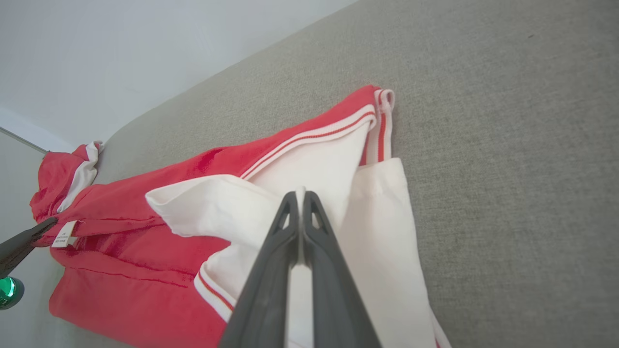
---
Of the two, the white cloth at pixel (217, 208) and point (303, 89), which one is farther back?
Point (303, 89)
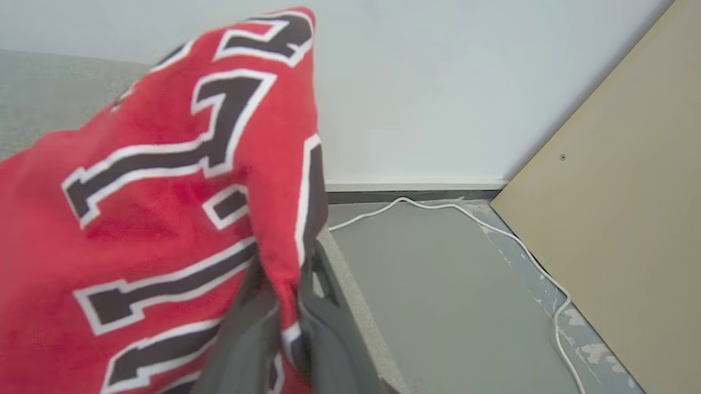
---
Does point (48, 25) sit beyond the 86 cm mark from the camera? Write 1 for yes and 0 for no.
0
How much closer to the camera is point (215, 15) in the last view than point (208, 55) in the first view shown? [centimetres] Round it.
11 cm
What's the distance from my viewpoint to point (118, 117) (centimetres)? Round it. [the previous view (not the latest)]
About 78 cm
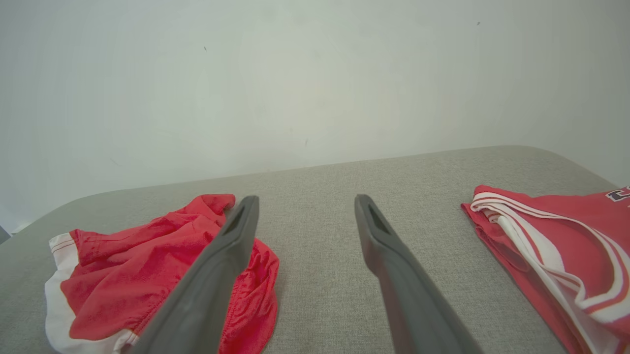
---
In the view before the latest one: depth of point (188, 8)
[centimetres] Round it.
About 43 cm
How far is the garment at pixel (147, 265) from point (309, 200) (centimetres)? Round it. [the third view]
About 20 cm
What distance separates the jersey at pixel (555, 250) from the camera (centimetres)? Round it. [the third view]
About 18 cm
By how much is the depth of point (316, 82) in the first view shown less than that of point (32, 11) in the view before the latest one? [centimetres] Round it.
14 cm
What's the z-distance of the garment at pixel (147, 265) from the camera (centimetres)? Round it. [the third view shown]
About 20 cm
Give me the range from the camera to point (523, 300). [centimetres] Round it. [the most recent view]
About 17 cm
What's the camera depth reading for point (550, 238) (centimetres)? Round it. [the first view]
About 9 cm
